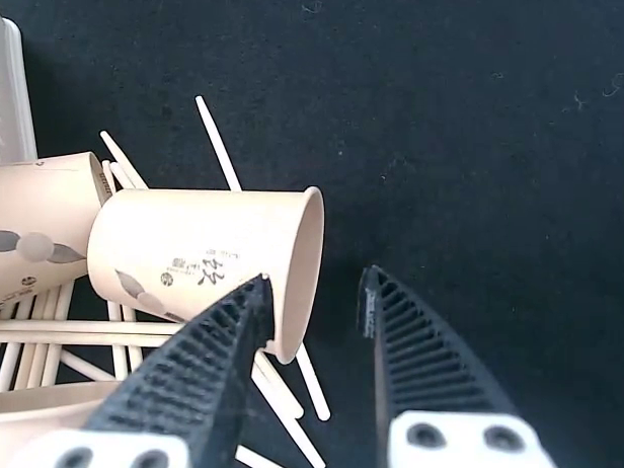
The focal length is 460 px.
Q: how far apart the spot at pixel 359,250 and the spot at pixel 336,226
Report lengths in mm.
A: Approx. 18 millimeters
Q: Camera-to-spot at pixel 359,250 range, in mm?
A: Approx. 240 millimeters
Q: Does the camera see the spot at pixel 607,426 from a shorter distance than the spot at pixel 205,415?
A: No
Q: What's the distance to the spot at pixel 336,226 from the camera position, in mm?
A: Approx. 245 millimeters
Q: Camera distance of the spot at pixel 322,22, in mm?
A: Approx. 293 millimeters
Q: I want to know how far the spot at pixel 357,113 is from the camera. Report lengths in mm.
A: Approx. 269 millimeters
